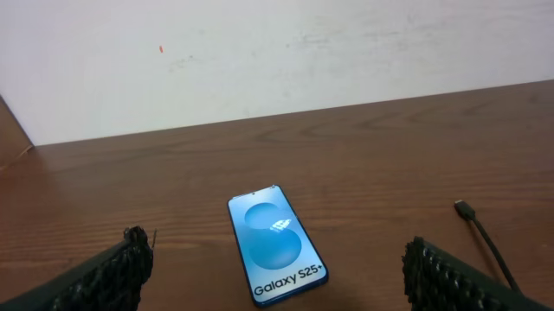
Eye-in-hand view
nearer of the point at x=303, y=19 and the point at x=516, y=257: The point at x=516, y=257
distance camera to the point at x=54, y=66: 53.9 cm
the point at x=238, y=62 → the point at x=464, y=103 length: 46.1 cm
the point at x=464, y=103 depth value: 56.2 cm
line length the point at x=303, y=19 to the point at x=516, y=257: 47.4 cm
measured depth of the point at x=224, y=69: 56.2 cm
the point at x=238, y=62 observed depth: 55.7 cm
